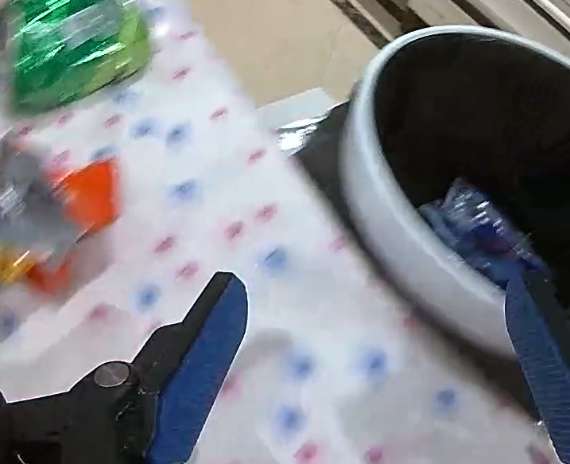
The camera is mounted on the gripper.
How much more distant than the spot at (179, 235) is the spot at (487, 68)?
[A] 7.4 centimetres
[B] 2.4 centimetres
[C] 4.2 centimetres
[A] 7.4 centimetres
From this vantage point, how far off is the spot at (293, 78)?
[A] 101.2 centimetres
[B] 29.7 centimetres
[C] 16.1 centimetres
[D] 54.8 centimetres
[A] 101.2 centimetres
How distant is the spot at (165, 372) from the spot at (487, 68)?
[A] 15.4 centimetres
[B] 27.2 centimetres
[B] 27.2 centimetres
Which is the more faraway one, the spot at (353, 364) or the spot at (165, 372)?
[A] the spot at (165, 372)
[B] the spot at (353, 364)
[B] the spot at (353, 364)
